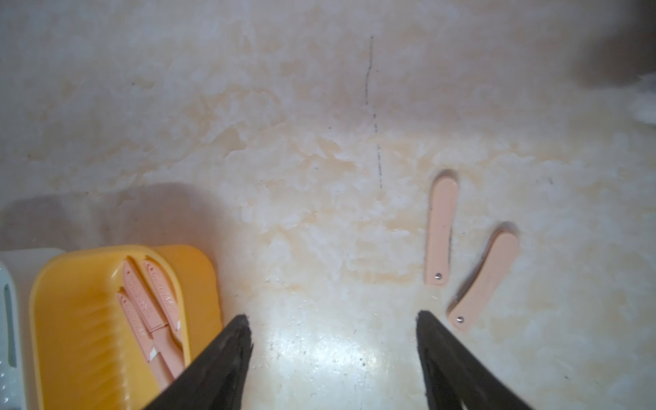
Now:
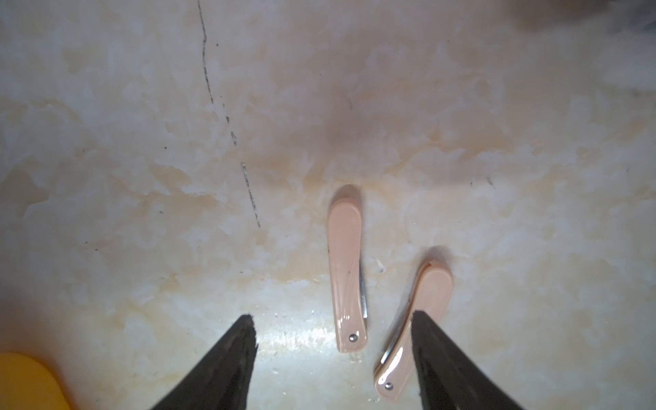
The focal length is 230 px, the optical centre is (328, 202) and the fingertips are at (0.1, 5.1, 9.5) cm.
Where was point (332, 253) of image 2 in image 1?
[432, 213]
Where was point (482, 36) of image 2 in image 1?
[553, 87]
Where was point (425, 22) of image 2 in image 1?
[515, 74]
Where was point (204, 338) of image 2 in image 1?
[325, 262]
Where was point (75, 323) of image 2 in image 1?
[237, 235]
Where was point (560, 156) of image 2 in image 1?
[605, 171]
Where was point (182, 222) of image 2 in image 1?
[329, 177]
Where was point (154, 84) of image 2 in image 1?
[332, 88]
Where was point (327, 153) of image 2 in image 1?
[437, 146]
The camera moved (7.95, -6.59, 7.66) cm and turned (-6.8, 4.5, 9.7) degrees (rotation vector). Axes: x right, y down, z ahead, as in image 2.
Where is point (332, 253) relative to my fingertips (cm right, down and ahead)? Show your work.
Match in image 1: (432, 213)
Lens distortion: small
Corrected for the turn = (432, 213) rotated by (6.8, -4.5, -9.7) degrees = (410, 170)
Disparity in y = 170 - 253 = -83 px
Pixels from centre = 170 - 202 = -32 px
Depth = (focal length × move down - pixels from centre × move ahead) / disparity = (230 × (-6.59) - (-32) × 7.66) / (-83) = (-1515.7 - (-245.12)) / (-83) = -1270.58 / (-83) = 15.3 cm
Right of the camera ≈ 0.3 cm
Down from the camera ≈ 3.2 cm
From the fingertips = (right, down, depth) - fingertips = (0.3, 3.2, 15.3) - (0.1, 5.1, 9.5) = (0.2, -1.9, 5.8) cm
Between the fingers? no
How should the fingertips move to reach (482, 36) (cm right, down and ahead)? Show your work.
Match in image 1: (553, 87)
Lens distortion: small
Corrected for the turn = (553, 87) rotated by (6.8, -4.5, -9.7) degrees = (511, 24)
Disparity in x = 511 - 482 = 29 px
Pixels from centre = 511 - 328 = 183 px
Depth = (focal length × move right - pixels from centre × move ahead) / disparity = (230 × 7.95 - 183 × 7.66) / 29 = (1828.5 - 1401.78) / 29 = 426.72 / 29 = 14.7 cm
Right of the camera ≈ 9.9 cm
Down from the camera ≈ -9.9 cm
From the fingertips = (right, down, depth) - fingertips = (9.9, -9.9, 14.7) - (0.1, 5.1, 9.5) = (9.8, -15.0, 5.2) cm
Between the fingers? no
